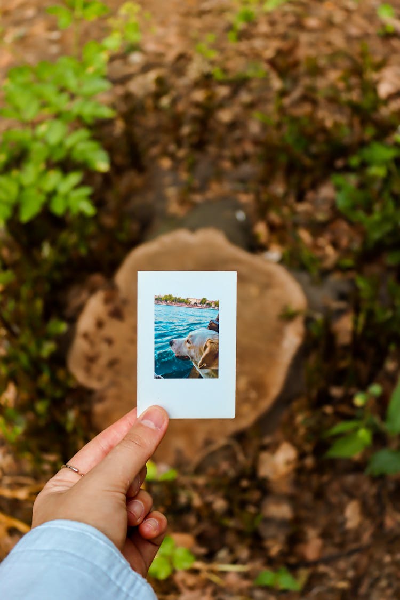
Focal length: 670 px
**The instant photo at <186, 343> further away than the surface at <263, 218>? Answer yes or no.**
no

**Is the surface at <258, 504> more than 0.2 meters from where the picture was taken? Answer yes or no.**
yes

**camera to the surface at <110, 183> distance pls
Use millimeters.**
Roughly 639 millimeters.

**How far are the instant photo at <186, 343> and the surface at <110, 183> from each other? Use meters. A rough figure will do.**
Close to 0.26 meters.

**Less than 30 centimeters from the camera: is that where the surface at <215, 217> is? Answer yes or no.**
no

